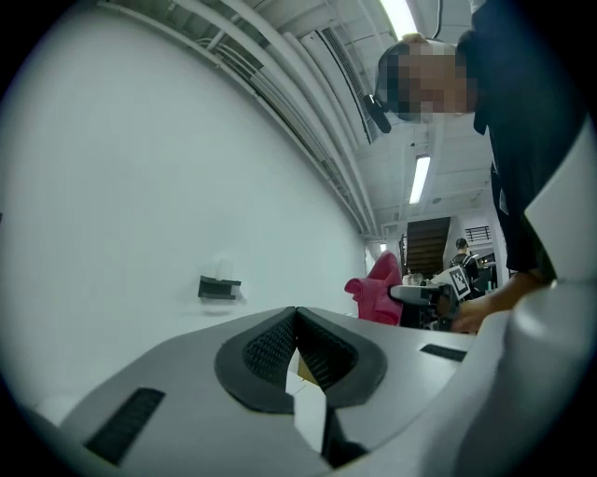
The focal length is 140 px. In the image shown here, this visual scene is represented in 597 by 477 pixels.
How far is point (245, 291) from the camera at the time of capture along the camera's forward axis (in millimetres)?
708

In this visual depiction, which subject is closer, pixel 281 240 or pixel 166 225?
pixel 166 225

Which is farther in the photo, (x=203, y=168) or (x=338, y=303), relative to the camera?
(x=338, y=303)

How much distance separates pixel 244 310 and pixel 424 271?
4927mm

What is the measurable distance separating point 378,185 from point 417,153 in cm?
87.0

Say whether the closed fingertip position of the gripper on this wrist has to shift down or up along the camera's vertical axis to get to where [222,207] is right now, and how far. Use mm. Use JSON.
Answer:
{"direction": "up", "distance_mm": 211}

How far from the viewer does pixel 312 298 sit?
4.122 ft

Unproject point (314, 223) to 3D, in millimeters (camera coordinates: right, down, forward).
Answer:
(200, -159, 1470)

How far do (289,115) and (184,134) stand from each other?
101.2 cm

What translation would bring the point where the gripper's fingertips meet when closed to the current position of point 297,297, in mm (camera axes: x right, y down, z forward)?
(3, 422, 966)

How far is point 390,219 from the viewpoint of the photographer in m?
3.138

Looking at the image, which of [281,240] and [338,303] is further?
[338,303]

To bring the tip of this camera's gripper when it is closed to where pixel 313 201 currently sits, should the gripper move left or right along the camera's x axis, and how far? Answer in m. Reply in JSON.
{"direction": "right", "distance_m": 0.190}

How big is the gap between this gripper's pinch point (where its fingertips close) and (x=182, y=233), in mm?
617

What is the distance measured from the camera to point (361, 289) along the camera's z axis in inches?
9.11

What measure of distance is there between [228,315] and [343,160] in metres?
1.861

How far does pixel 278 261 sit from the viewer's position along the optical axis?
951 millimetres

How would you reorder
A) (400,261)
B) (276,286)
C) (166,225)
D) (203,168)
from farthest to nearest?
(400,261)
(276,286)
(203,168)
(166,225)

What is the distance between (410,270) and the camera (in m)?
3.641

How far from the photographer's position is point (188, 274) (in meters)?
0.496

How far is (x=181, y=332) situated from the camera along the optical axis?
417mm

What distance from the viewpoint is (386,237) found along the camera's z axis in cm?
381.0

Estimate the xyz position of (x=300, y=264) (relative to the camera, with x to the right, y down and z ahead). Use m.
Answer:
(0.042, 0.218, 1.169)

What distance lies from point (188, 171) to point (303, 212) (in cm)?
96.6

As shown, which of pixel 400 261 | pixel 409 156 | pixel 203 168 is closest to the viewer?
pixel 203 168

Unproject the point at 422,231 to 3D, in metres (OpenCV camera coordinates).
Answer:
(3.284, -0.175, 2.952)

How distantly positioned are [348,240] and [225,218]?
225.7cm
